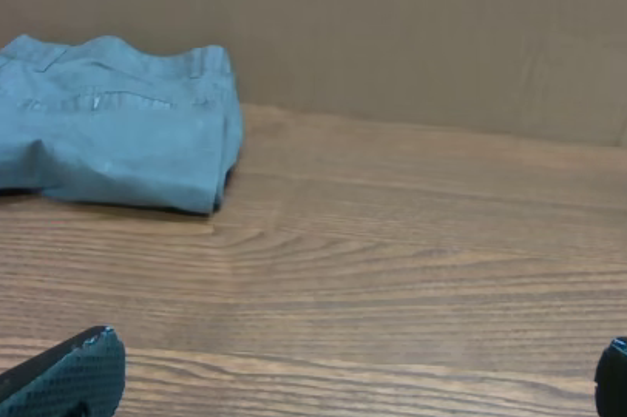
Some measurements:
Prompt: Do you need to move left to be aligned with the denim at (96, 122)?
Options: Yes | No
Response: Yes

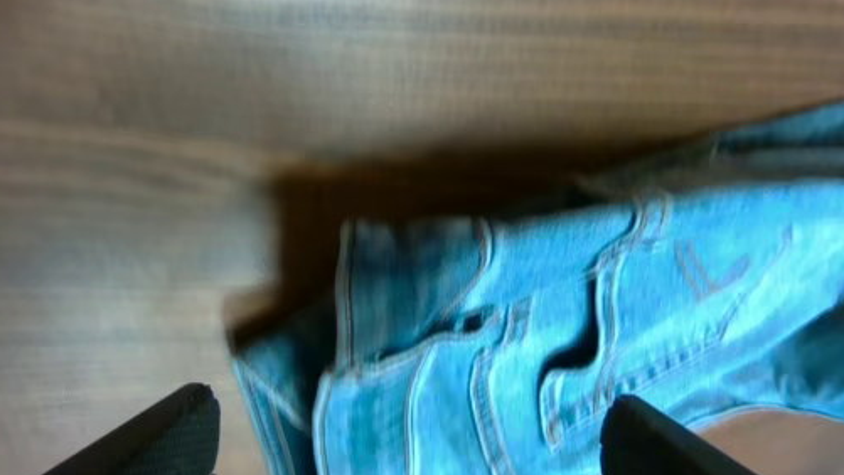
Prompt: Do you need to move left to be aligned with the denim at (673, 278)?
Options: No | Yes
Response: No

